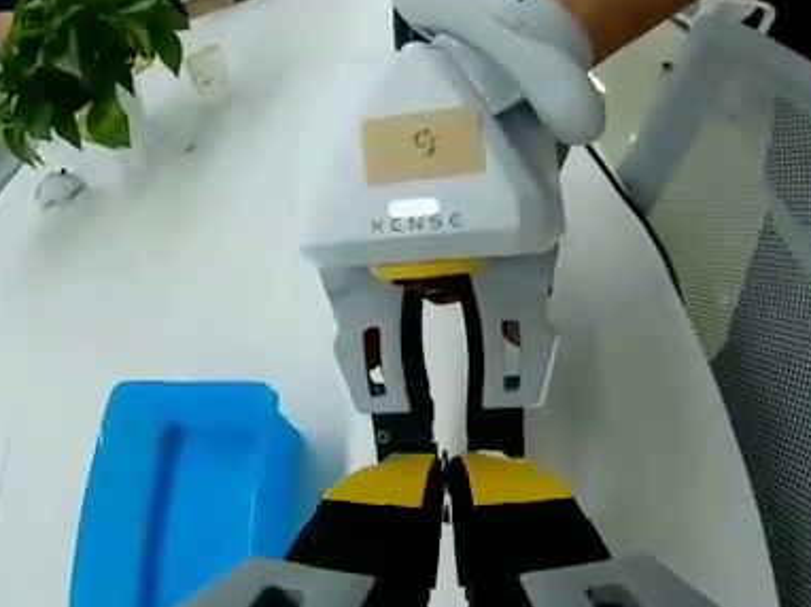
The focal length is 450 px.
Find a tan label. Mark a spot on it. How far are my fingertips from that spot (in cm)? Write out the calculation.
Where the fingertips would meet: at (457, 462), depth ≈ 11.6 cm
Tan label: at (415, 145), depth ≈ 9.2 cm
Forward = object depth - fingertip depth = 9.2 - 11.6 = -2.4 cm
Right of the fingertips ≈ -1.0 cm
Down from the fingertips ≈ -8.1 cm
Total distance = sqrt(forward^2 + right^2 + down^2) = sqrt((-2.4)^2 + (-1.0)^2 + (-8.1)^2) = 8.5 cm
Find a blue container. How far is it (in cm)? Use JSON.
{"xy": [192, 484], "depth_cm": 21.6}
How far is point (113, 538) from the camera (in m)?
0.163
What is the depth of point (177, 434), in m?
0.239
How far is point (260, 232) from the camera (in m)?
0.374
